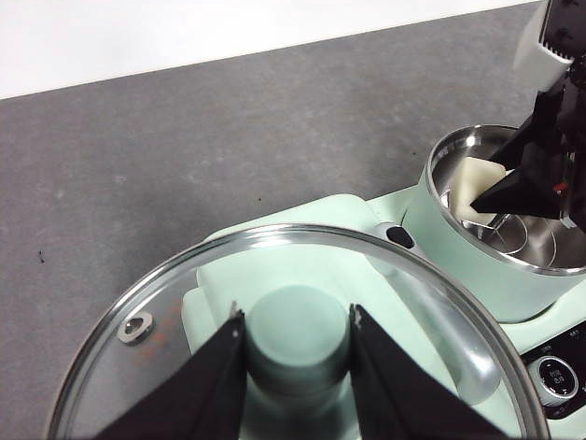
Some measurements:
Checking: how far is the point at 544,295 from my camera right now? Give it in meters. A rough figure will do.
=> 0.33 meters
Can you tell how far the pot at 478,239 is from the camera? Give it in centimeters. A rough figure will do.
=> 30 centimeters
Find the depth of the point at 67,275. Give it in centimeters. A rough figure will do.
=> 42 centimeters
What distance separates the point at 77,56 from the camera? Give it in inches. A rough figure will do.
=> 22 inches
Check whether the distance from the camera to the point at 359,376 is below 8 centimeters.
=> no
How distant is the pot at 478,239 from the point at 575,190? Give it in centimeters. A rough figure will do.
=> 7 centimeters
